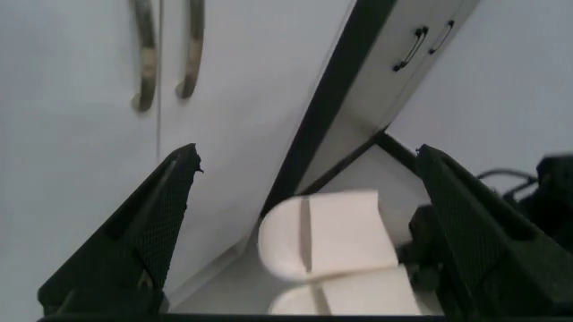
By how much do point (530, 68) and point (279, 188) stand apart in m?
0.879

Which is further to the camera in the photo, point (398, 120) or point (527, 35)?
point (398, 120)

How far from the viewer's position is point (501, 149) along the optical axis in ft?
3.325

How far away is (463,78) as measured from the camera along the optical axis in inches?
39.46

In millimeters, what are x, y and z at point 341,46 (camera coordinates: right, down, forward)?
(87, -182, 446)

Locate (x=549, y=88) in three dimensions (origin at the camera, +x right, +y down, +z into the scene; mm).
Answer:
(812, -233, 878)

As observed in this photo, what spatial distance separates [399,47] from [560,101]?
0.633 m

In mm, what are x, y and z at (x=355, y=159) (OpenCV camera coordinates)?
(285, -18, 1168)

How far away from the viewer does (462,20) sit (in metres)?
0.895

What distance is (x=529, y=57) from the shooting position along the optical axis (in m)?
0.876

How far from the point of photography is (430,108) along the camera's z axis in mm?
1107

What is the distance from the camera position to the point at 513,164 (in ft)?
3.318

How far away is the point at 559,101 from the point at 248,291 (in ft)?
3.553

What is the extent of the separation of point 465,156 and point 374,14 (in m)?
0.861

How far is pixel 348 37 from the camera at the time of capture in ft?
1.461

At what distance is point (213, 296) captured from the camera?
2.413 ft

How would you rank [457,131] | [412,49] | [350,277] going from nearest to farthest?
1. [350,277]
2. [412,49]
3. [457,131]

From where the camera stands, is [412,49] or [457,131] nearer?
[412,49]

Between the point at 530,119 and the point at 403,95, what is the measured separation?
1.333ft

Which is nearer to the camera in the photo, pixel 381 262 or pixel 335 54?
pixel 381 262

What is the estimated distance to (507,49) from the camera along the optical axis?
90.1 centimetres

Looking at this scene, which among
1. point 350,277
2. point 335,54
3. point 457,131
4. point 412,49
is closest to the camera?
point 350,277

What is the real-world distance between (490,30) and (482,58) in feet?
0.275
